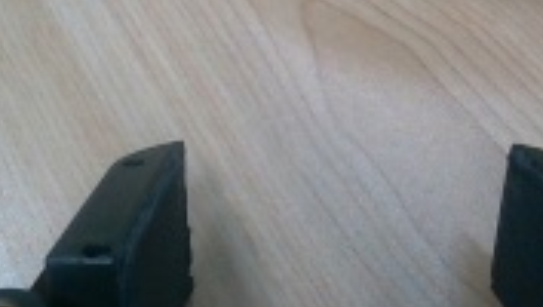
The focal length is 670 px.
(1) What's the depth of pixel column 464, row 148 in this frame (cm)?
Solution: 12.0 centimeters
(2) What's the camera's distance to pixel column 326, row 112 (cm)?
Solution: 12.4 centimeters
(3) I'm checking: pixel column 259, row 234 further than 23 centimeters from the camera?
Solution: Nope
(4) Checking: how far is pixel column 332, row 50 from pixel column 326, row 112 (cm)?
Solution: 1.5 centimeters
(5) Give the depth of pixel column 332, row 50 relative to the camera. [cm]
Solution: 13.2 centimeters
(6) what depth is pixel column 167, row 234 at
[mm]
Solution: 83 millimeters
